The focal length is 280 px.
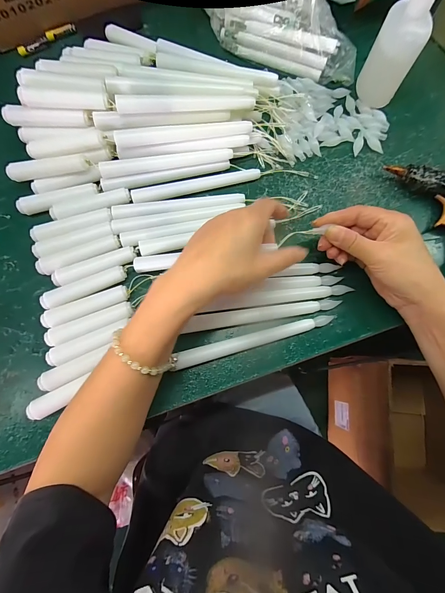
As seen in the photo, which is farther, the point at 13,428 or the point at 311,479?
the point at 311,479

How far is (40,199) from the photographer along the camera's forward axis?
316mm

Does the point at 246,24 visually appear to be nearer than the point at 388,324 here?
No

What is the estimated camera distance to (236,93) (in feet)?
1.040

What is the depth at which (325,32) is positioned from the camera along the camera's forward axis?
33.1cm

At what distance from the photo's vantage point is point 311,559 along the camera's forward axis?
23.0 centimetres

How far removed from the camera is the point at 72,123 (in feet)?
1.073

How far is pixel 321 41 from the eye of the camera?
1.094 feet

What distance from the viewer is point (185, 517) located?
0.264 meters

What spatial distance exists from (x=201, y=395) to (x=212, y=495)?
0.380 ft

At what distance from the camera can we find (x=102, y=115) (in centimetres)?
30.4

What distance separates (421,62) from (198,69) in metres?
0.286

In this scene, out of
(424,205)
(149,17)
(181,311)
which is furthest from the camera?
(149,17)

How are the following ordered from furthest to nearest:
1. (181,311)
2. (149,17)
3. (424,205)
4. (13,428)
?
1. (149,17)
2. (424,205)
3. (13,428)
4. (181,311)

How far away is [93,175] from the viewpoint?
0.323m

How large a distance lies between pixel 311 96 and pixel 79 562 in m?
0.503

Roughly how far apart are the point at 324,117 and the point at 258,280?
24.6 centimetres

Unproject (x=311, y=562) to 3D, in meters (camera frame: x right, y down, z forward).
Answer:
(0.072, 0.215, 0.228)

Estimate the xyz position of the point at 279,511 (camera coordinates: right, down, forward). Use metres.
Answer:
(0.061, 0.231, 0.304)

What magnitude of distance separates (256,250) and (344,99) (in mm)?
274

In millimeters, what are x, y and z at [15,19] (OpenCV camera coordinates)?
(-256, -343, 349)

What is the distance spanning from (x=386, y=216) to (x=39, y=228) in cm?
35.5
